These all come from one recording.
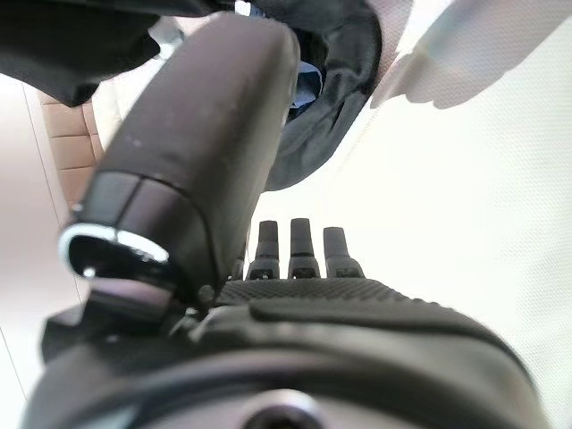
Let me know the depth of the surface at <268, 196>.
46.0 cm.

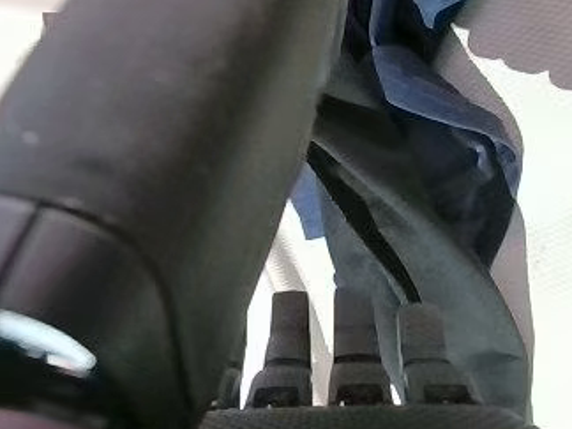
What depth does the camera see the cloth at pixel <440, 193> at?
31.7 cm.

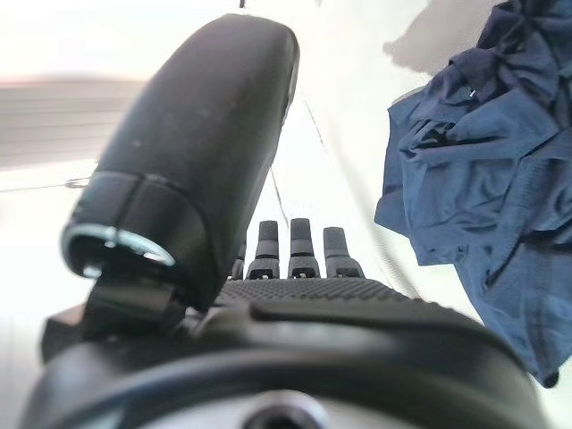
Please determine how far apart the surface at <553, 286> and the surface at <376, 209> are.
20.8 cm.

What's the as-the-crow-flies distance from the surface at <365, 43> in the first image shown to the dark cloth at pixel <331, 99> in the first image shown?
6.0 cm.

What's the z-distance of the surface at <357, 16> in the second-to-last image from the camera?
34.8 cm.

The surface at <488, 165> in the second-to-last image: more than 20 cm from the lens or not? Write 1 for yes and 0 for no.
1

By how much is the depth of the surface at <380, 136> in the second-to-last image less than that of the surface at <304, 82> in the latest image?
26.3 cm.

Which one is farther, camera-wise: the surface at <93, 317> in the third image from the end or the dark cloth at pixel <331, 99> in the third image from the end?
The dark cloth at pixel <331, 99> in the third image from the end.

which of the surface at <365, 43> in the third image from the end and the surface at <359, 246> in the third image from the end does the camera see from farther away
The surface at <359, 246> in the third image from the end.

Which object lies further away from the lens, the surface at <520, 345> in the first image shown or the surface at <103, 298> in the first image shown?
The surface at <520, 345> in the first image shown.

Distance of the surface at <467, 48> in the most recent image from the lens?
28.0 cm.

